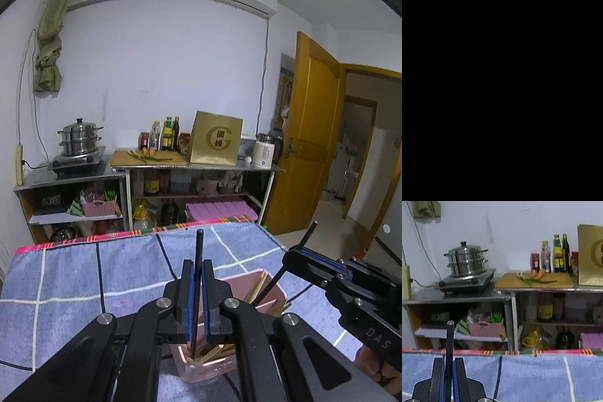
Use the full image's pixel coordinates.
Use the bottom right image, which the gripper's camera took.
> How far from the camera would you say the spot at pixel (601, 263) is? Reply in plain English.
That's 1.0 m.
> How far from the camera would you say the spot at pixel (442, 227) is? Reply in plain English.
That's 1.5 m.
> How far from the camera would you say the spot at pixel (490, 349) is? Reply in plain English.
That's 1.3 m.
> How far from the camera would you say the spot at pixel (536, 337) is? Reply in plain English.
That's 1.5 m.
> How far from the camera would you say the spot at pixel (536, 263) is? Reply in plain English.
That's 1.4 m.
